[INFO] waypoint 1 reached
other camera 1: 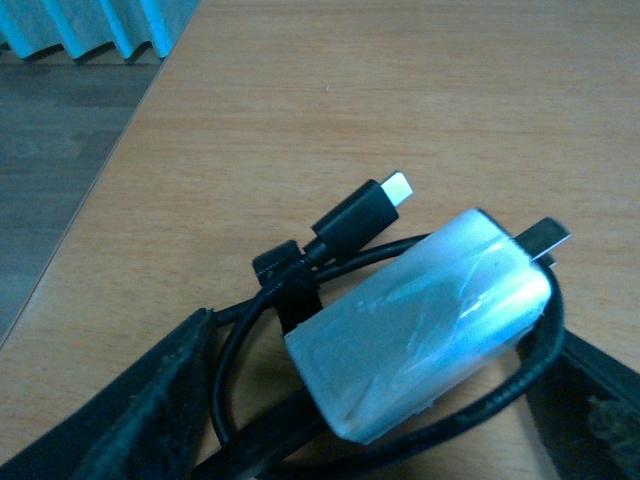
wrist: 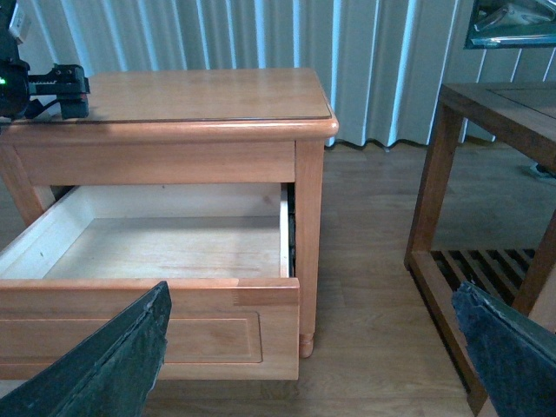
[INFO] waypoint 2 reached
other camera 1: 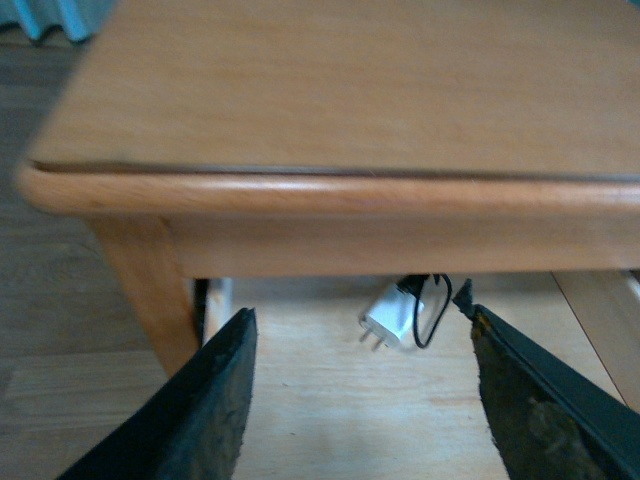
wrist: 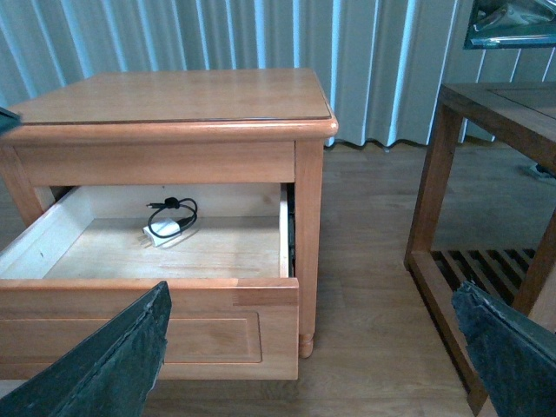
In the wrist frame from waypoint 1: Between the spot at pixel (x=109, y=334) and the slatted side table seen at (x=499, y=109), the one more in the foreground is the spot at pixel (x=109, y=334).
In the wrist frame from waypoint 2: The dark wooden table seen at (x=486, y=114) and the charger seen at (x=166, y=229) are 54.0 cm apart.
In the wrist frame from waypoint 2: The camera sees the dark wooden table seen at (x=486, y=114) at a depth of 53.8 cm.
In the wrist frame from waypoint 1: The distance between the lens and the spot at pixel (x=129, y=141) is 43.9 cm.
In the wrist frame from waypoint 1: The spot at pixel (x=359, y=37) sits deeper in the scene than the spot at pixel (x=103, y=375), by 129.6 cm.
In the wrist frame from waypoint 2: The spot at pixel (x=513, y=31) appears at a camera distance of 44.8 cm.
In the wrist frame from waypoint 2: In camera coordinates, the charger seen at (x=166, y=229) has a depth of 55.7 cm.
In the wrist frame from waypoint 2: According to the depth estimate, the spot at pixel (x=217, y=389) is 64.5 cm from the camera.
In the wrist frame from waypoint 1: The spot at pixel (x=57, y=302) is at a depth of 32.4 cm.
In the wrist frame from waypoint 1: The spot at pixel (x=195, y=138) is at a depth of 43.4 cm.
